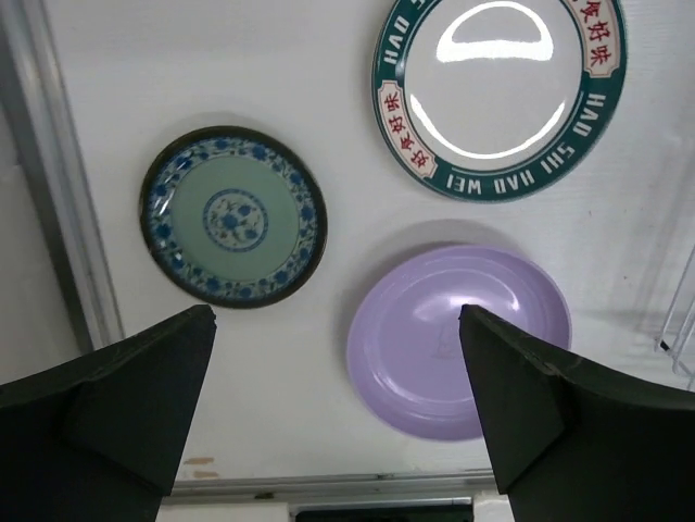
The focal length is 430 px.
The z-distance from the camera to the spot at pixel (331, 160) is 34 centimetres.
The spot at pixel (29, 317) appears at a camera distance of 38 centimetres.
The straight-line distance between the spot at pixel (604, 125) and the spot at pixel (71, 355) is 53 centimetres.
